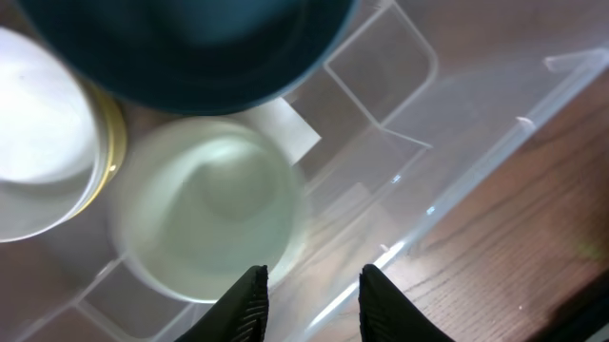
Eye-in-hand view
Input: State the up/down offset of the container at (449, 75) from the gripper's pointing line in the gripper's frame. I need it in centimetres. A rough figure will do. Digits only. Count up as positive.
Output: +3
Input: Determine the axial distance between the fingertips and the container at (449, 75). I need it in centimetres. A rough figure will do. Digits only.
Output: 20
Input: quick check: the container at (449, 75) left or right of the tool tip
Output: right
